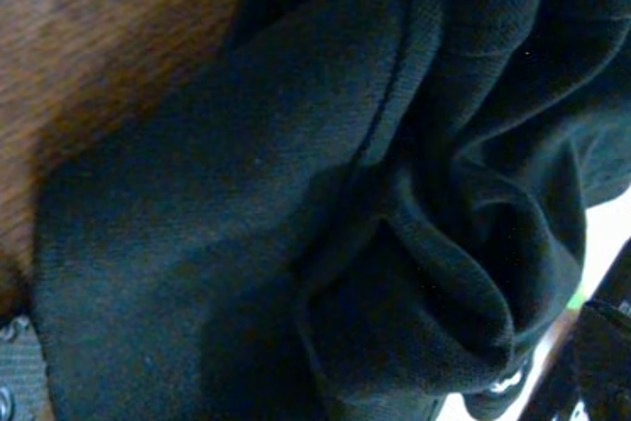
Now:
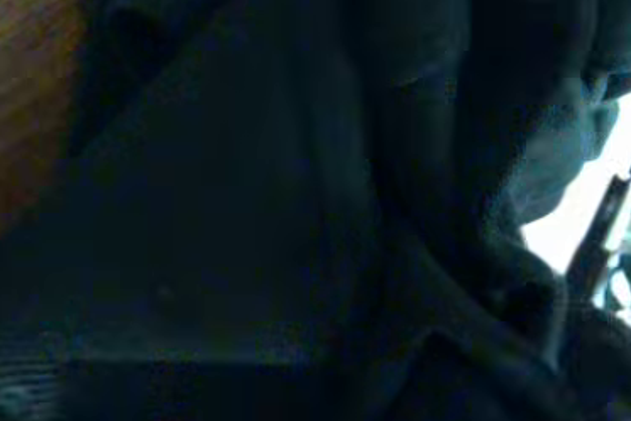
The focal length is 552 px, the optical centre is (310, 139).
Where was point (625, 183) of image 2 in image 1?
out of view
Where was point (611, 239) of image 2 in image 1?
out of view
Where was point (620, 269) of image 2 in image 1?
out of view
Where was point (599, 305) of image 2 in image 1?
out of view
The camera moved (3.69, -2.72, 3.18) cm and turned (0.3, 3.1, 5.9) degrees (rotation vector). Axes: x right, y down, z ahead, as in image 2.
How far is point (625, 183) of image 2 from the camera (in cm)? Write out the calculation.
In image 1: out of view, so can't triangulate
Depth ≈ 56.7 cm
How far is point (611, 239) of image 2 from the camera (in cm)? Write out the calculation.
In image 1: out of view, so can't triangulate
Depth ≈ 53.4 cm
